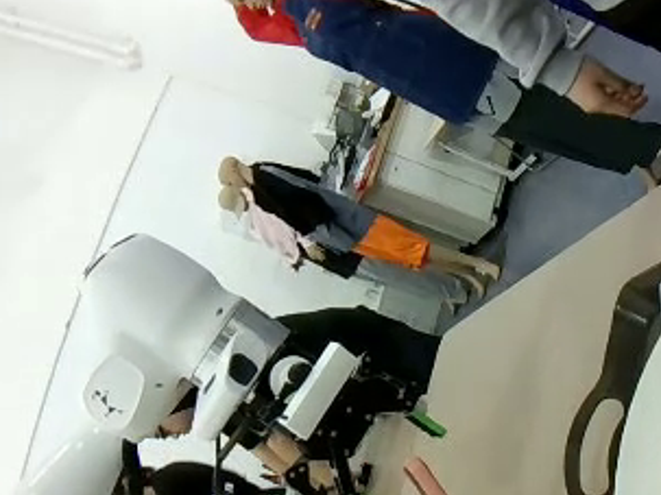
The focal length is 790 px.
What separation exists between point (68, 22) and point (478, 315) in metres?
4.615

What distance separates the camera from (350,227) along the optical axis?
4.458 metres

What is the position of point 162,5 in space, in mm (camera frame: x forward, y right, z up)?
(4690, -1061, 1490)

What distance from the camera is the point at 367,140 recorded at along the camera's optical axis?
4125 mm

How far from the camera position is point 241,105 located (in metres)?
5.396

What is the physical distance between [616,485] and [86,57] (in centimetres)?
531.5

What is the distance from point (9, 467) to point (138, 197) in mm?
1883

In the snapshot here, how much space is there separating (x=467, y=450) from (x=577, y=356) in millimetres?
296

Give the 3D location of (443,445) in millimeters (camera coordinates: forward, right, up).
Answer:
(1119, 162, -288)

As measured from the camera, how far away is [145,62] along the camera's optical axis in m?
5.285

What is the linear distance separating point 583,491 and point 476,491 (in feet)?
0.943

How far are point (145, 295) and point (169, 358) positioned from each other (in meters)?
0.057

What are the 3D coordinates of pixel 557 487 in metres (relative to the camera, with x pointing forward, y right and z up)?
(0.697, 0.210, -0.224)

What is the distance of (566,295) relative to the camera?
2.784ft

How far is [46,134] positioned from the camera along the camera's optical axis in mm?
5072

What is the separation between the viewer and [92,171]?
507.1cm

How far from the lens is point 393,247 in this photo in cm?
441.7

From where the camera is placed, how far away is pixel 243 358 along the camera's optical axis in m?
0.630
